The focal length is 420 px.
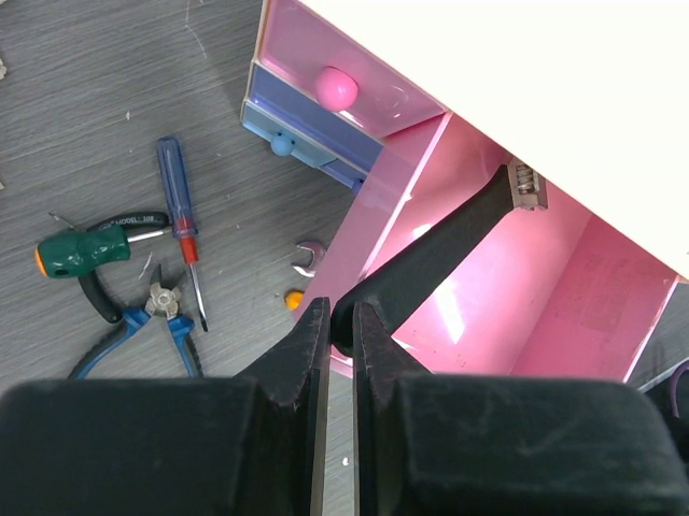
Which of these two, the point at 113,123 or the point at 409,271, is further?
the point at 113,123

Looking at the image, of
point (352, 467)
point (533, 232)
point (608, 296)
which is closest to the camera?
point (608, 296)

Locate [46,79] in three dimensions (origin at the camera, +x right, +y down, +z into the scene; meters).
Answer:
(-0.229, -0.139, 0.320)

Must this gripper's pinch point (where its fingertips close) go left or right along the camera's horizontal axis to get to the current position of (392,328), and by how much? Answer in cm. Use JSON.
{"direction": "right", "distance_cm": 2.0}

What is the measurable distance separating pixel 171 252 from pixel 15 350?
0.470 ft

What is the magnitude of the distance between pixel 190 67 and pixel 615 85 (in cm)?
30.9

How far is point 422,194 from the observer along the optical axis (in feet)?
0.77

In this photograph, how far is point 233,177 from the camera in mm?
366

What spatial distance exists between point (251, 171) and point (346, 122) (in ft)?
0.52

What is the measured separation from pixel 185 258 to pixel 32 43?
0.20 m

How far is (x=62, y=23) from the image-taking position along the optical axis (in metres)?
0.32

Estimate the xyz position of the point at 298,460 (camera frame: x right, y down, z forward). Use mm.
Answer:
(-7, 28, 59)

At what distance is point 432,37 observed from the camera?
0.15m

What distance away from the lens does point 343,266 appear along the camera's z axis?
0.631 ft

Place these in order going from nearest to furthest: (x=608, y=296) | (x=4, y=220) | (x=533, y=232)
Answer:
(x=608, y=296) < (x=533, y=232) < (x=4, y=220)

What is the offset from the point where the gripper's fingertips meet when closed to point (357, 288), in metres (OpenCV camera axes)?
(0.007, -0.006, 0.005)

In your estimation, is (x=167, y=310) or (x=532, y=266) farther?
(x=167, y=310)

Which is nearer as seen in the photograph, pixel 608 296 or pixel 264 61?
pixel 264 61

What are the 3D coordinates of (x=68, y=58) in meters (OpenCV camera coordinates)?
(-0.214, -0.156, 0.323)

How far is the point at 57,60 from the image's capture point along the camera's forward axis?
32.1 cm

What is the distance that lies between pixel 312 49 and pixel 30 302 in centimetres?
31.3

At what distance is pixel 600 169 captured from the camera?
17.9 cm

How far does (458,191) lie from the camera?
24.0 cm

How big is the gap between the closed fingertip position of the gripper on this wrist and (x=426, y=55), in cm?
9.6

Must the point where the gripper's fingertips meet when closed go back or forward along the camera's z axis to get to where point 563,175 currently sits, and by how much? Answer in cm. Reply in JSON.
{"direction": "forward", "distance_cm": 2.4}

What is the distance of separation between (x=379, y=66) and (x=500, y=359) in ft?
0.64

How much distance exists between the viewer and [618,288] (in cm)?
23.0
